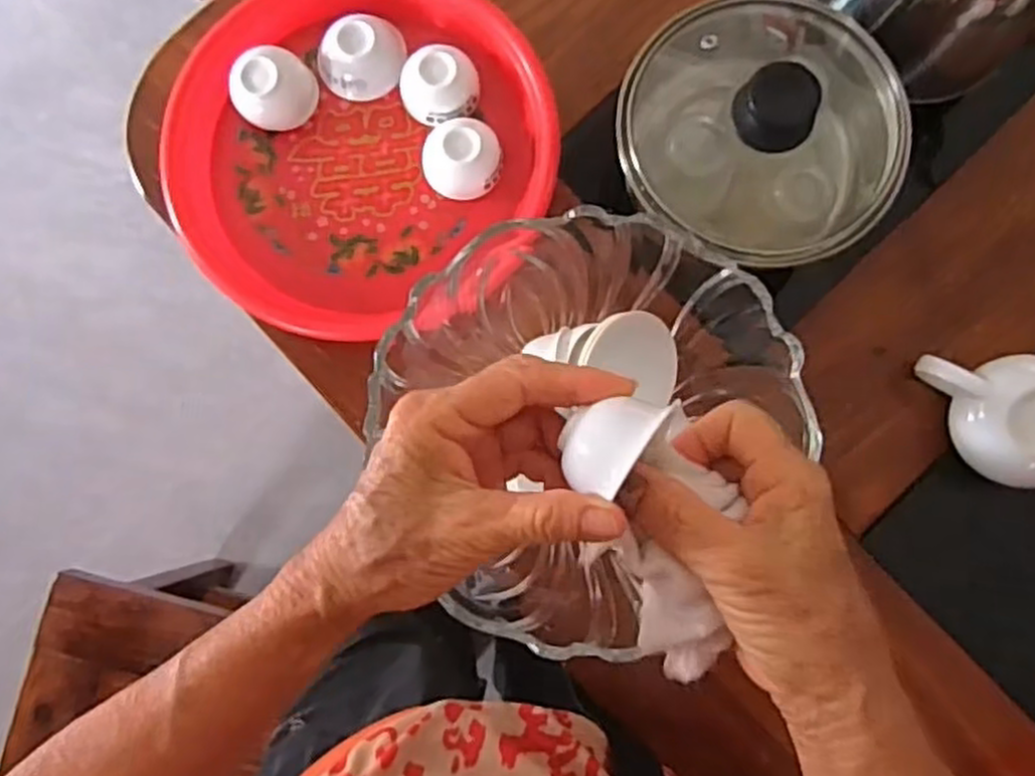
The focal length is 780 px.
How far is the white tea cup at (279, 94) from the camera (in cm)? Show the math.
Opposite edges: (227, 89), (320, 90)
True size ≈ 6.3 cm
Size in pixels = √((320 - 227)² + (90 - 89)²) = 93 px
Distance from the camera = focal length × true size / size in pixels = 780 × 6.3 / 93 = 52.8 cm
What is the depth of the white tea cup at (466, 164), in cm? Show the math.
Opposite edges: (463, 117), (463, 202)
True size ≈ 5.7 cm
Size in pixels = 202 - 117 = 85 px
Distance from the camera = focal length × true size / size in pixels = 780 × 5.7 / 85 = 52.3 cm
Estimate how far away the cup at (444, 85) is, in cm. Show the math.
Opposite edges: (435, 43), (435, 126)
True size ≈ 5.7 cm
Size in pixels = 126 - 43 = 83 px
Distance from the camera = focal length × true size / size in pixels = 780 × 5.7 / 83 = 53.6 cm
